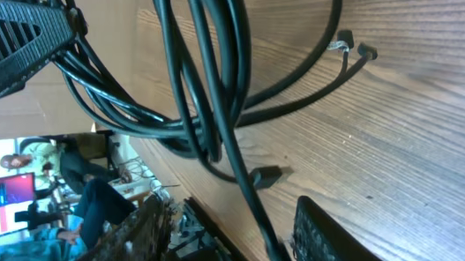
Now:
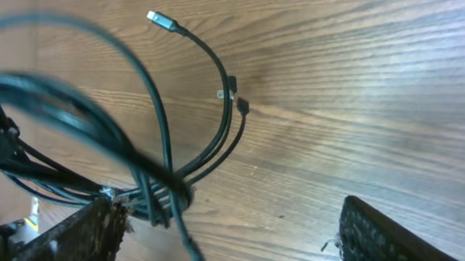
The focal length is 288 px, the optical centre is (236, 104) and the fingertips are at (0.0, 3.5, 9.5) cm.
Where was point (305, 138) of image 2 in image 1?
[425, 117]
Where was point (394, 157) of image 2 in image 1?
out of view
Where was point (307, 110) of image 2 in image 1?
[439, 83]
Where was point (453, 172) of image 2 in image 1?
out of view
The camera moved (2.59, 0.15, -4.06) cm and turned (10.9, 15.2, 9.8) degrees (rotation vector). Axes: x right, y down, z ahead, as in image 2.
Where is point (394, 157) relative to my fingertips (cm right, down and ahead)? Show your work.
Same point in image 1: out of view, so can't triangulate
Estimated depth ~ 29.0 cm
Right of the camera ~ 16.1 cm
Down from the camera ~ 5.4 cm
From the fingertips = (right, down, depth) - fingertips = (16.1, 5.4, 29.0) - (0.0, 3.5, 9.5) = (16.1, 1.9, 19.5) cm
Would closing now pinch that exact spot? no
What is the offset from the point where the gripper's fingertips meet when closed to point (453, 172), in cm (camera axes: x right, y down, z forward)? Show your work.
Same point in image 1: out of view, so can't triangulate
Estimated depth ~ 26.2 cm
Right of the camera ~ 20.0 cm
Down from the camera ~ 6.3 cm
From the fingertips = (right, down, depth) - fingertips = (20.0, 6.3, 26.2) - (0.0, 3.5, 9.5) = (20.0, 2.8, 16.7) cm
Would closing now pinch that exact spot? no
